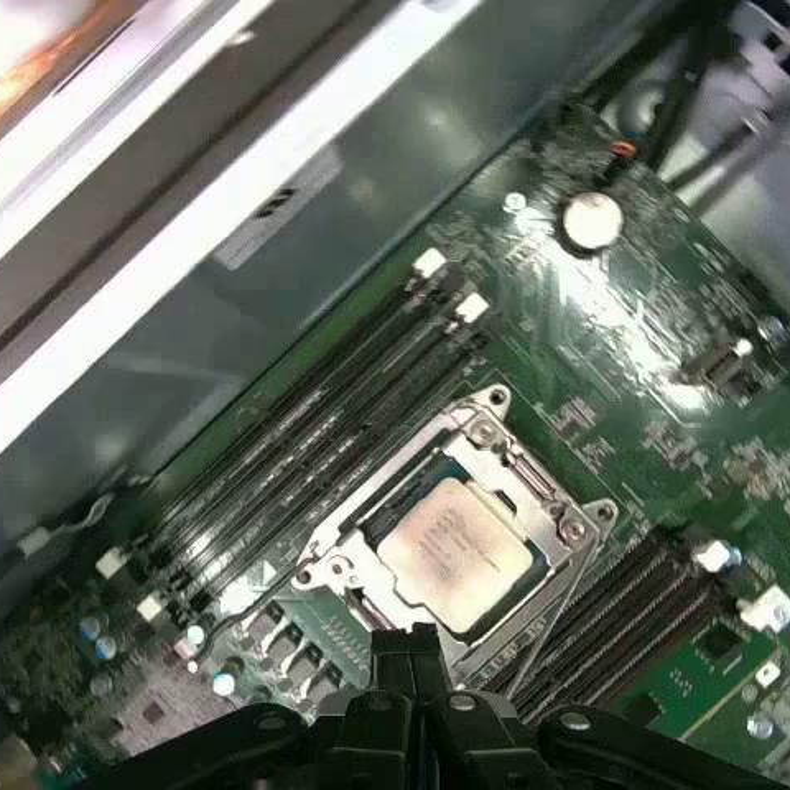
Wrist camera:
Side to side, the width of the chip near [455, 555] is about 4.4 cm.
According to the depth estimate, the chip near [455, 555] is 22.6 cm from the camera.
